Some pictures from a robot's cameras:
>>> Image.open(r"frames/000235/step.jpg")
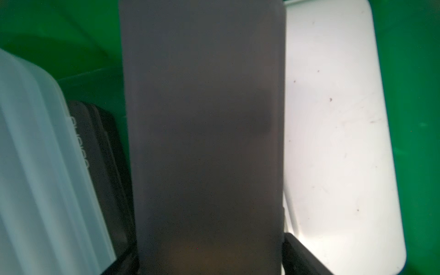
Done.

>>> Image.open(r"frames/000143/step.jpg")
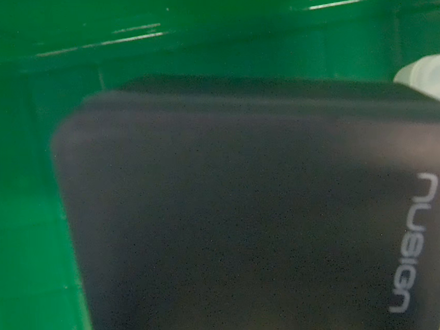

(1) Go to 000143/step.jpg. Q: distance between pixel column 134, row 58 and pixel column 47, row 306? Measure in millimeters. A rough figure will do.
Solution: Estimated: 97 millimetres.
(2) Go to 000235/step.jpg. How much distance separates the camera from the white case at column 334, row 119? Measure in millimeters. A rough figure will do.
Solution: Maybe 108 millimetres.
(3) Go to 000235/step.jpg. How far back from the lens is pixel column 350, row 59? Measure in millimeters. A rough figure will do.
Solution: Around 105 millimetres.
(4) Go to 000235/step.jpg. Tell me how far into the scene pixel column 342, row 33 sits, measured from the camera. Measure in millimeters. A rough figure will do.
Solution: Estimated at 103 millimetres.
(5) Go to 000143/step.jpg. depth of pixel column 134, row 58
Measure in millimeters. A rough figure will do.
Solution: Pixel column 134, row 58 sits about 128 millimetres away.
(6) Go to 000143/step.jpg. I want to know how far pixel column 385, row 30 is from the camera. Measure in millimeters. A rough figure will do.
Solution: Roughly 112 millimetres from the viewpoint.
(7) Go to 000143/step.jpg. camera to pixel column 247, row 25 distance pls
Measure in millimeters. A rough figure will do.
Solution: I'd estimate 119 millimetres.
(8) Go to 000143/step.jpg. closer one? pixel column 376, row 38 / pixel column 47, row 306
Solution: Pixel column 376, row 38 sits closer.
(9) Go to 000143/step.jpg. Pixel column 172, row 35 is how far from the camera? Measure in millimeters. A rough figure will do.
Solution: The depth is 124 millimetres.
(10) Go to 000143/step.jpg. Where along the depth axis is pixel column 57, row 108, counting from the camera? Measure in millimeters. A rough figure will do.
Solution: Depth: 136 millimetres.
